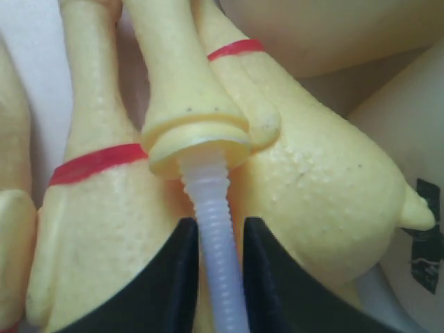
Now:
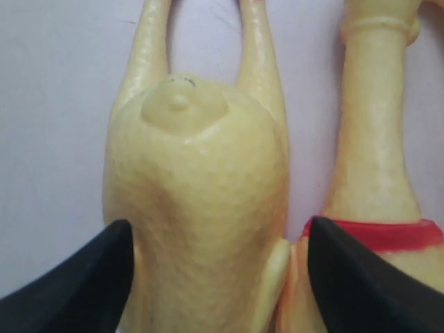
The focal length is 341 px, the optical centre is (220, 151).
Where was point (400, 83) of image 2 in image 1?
[106, 42]
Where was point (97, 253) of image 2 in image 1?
on the gripper
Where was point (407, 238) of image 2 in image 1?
[114, 156]
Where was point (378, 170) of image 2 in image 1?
[93, 112]
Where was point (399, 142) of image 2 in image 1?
[112, 88]
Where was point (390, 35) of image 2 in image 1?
[88, 4]
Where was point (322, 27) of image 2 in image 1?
[57, 19]
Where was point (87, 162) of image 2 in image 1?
out of view
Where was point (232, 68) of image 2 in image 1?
out of view
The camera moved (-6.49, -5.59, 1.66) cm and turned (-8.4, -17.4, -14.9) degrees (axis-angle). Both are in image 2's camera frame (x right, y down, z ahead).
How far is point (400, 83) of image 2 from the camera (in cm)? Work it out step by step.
In image 1: (106, 42)
Lens distortion: small
With the camera's turn undone = (106, 42) rotated by (8.4, 17.4, 14.9) degrees = (248, -23)
Shift in x = 248 − 400 = -152 px
Pixels from centre = 248 − 220 = 28 px
Depth = (focal length × move right − pixels from centre × move ahead) ÷ shift = (341 × (-6.49) − 28 × 1.66) ÷ (-152) = (-2213.09 − 46.48) ÷ (-152) = -2259.57 ÷ (-152) = 14.9 cm
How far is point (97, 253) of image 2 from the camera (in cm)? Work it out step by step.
In image 1: it moves with the camera, so can't triangulate
Depth by eye ≈ 9.2 cm
